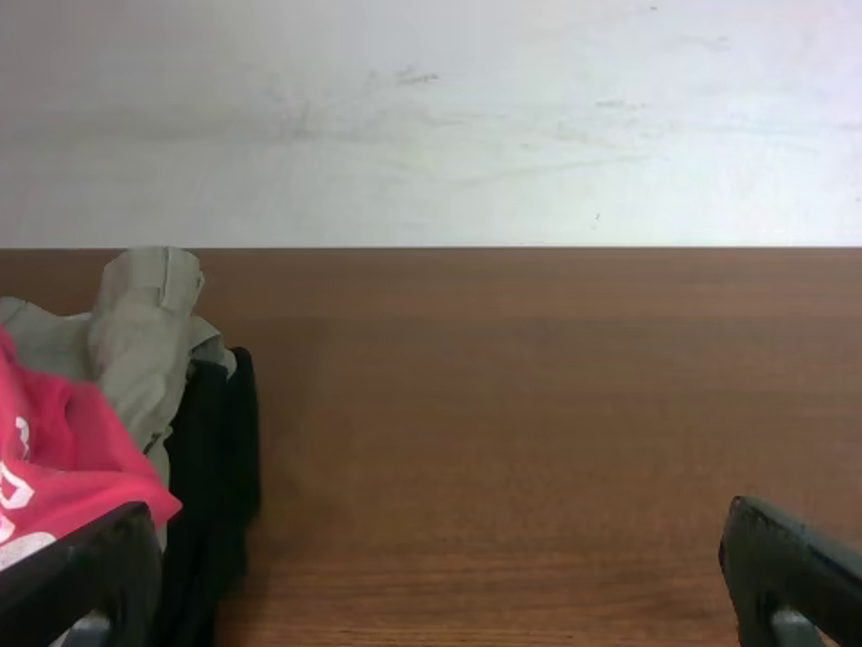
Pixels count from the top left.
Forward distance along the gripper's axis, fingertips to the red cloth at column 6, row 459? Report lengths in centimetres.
About 10.3 cm along the axis.

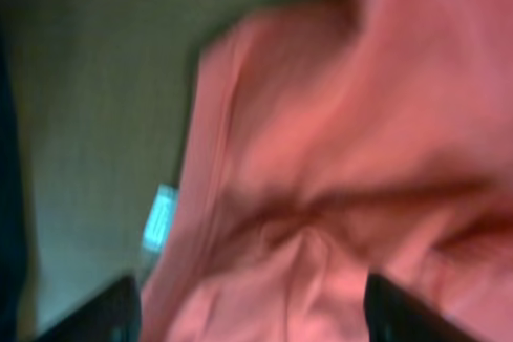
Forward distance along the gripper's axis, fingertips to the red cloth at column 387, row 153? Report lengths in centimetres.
About 13.0 cm along the axis.

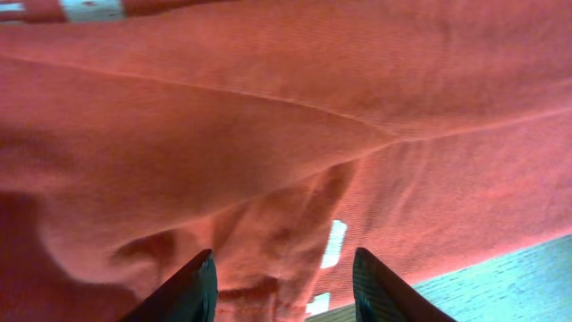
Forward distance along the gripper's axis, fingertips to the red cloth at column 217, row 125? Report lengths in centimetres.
About 2.2 cm along the axis.

